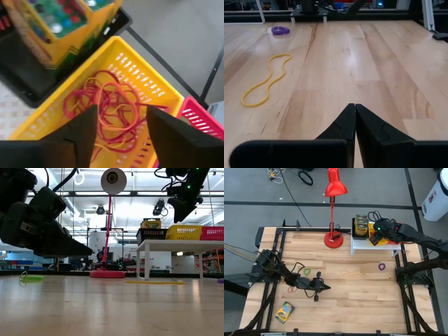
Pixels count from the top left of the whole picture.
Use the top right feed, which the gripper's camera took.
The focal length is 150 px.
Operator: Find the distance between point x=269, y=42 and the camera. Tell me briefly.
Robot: The camera is separated from point x=269, y=42 by 380 millimeters.
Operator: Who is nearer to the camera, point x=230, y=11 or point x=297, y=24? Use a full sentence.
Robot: Looking at point x=230, y=11 and point x=297, y=24, the camera sits closer to point x=297, y=24.
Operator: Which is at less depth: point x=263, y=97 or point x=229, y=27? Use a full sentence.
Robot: Between point x=263, y=97 and point x=229, y=27, the one closer to the camera is point x=263, y=97.
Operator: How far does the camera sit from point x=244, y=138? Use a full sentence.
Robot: Relative to the camera, point x=244, y=138 sits at a depth of 163 millimeters.
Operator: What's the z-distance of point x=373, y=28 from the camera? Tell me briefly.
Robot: The picture puts point x=373, y=28 at a depth of 449 millimeters.
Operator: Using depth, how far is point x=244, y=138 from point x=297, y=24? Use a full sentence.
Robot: The vector from point x=244, y=138 to point x=297, y=24 has a length of 412 millimeters.
